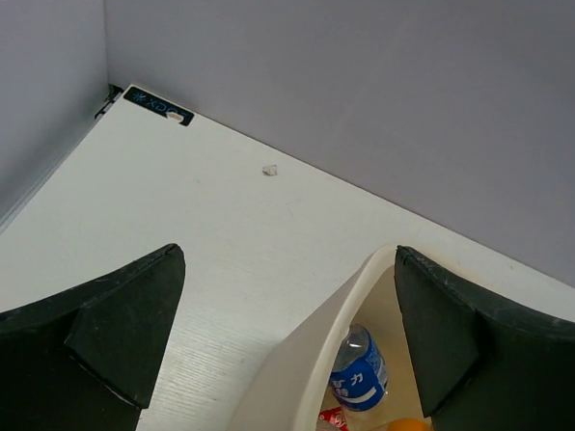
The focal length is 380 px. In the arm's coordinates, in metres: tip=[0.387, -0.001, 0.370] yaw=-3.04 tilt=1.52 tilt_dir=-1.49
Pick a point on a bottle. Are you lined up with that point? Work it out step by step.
Bottle: at (359, 377)
Going straight down, the gripper lands at: (173, 398)
Gap right in the image ~ 0.154 m
Gap up in the image ~ 0.007 m
Image right, in the arm's axes = (cos(yaw), sin(yaw)) = (cos(-3.04), sin(-3.04)) = (-0.995, -0.101)
Image up, in the arm's axes = (-sin(yaw), cos(yaw)) = (0.101, -0.995)
Move = gap right * image right + gap up * image up = 0.154 * (-0.995, -0.101) + 0.007 * (0.101, -0.995) = (-0.153, -0.023) m
New position = tip + move = (0.387, -0.001) + (-0.153, -0.023) = (0.234, -0.024) m
Length of the move = sqrt((-0.153)**2 + (-0.023)**2) = 0.155 m
Lined up (within 0.02 m)? 0.155 >= 0.02, so no
